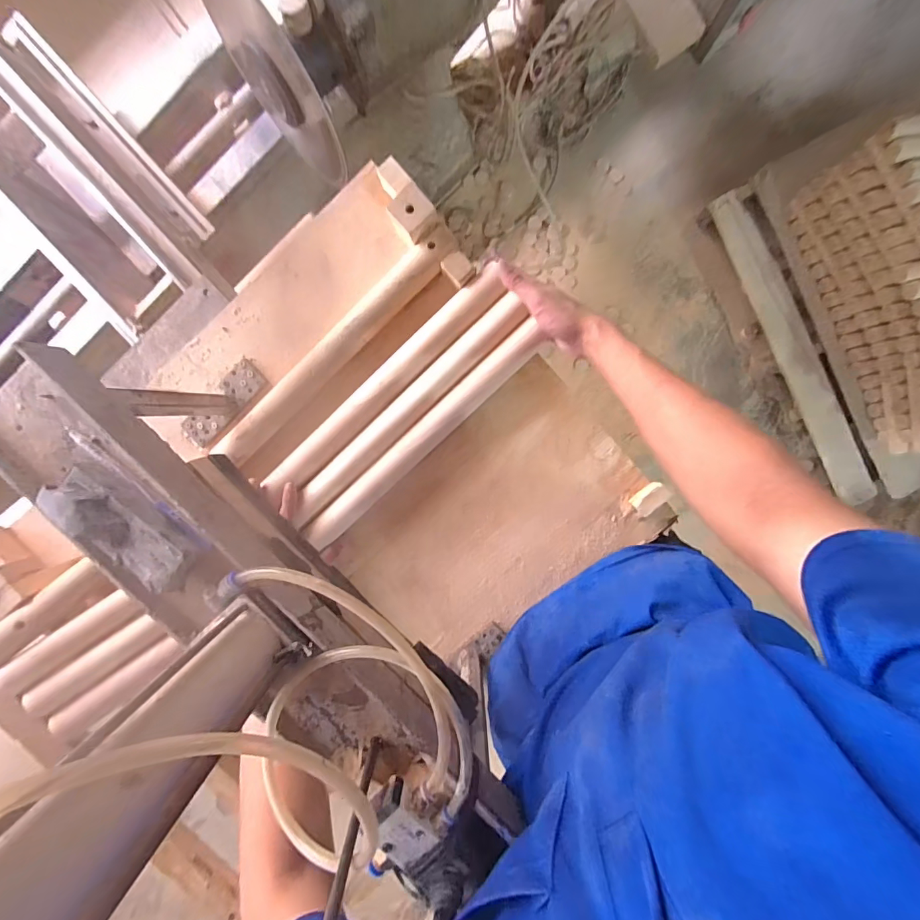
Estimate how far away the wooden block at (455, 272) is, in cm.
51.6
